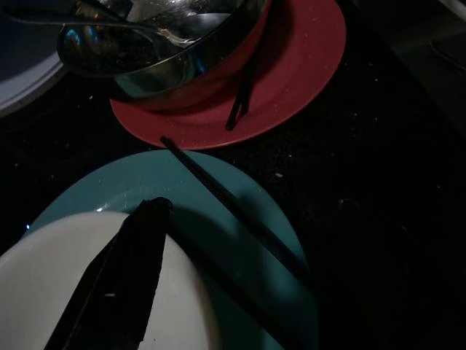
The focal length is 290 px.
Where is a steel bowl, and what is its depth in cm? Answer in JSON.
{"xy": [185, 78], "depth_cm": 18.8}
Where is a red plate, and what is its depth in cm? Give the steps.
Pixel: (303, 49)
Opposite edges: (147, 142), (344, 23)
Size in the image = √((344 − 147)² + (142 − 23)²) = 230 px
Real size ≈ 17.7 cm
Depth = focal length × real size ÷ size in the image = 290 × 17.7 ÷ 230 = 22.3 cm
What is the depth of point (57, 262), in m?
0.163
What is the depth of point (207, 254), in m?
0.176
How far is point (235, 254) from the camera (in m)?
0.170
